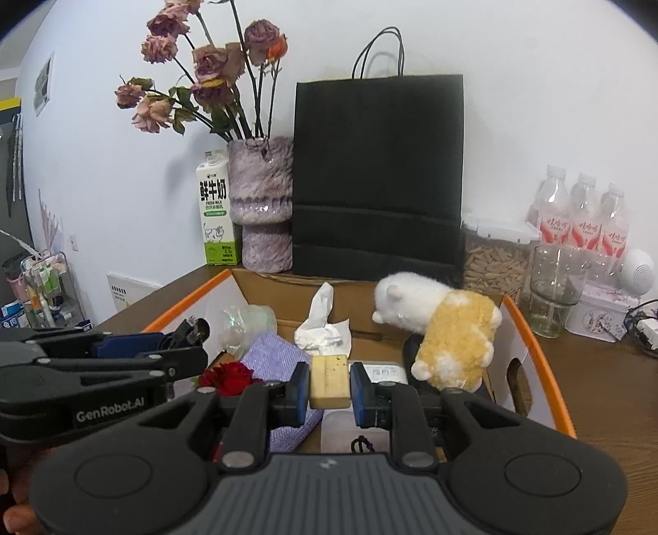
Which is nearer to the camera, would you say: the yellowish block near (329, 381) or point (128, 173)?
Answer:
The yellowish block near (329, 381)
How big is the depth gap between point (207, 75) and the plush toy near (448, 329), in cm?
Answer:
Roughly 10.1cm
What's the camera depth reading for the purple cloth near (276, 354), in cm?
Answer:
Roughly 28.4cm
